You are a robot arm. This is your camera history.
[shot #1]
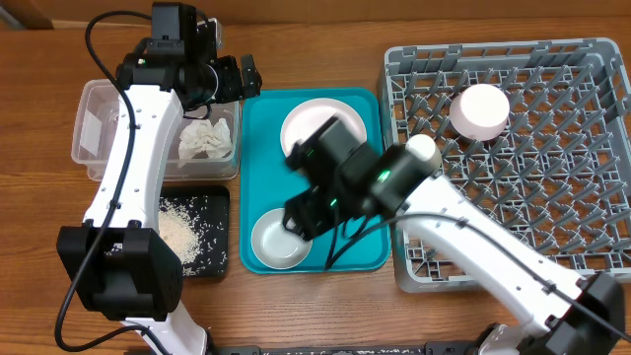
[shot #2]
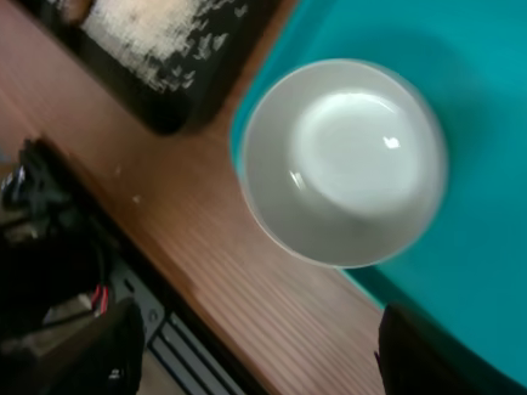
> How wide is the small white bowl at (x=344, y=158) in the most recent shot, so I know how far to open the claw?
About 12.3cm
